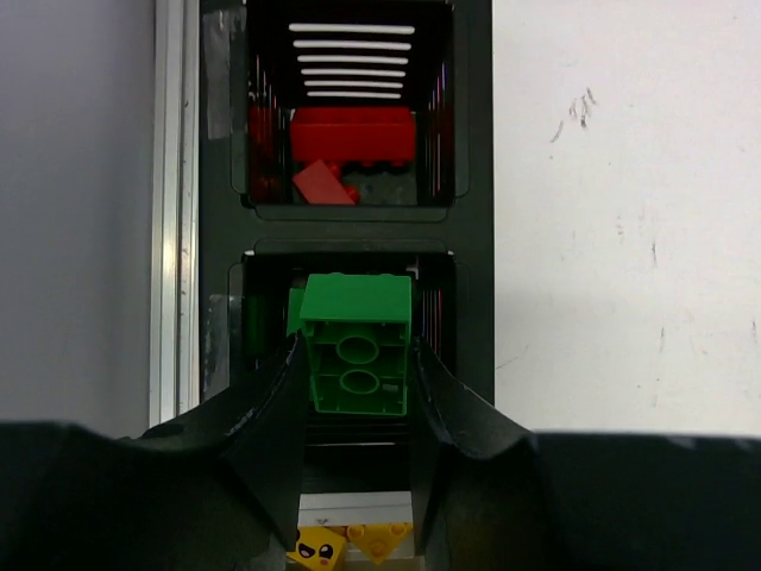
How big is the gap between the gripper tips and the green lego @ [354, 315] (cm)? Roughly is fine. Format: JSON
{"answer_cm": 2}

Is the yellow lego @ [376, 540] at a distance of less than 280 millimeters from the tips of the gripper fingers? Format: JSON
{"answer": true}

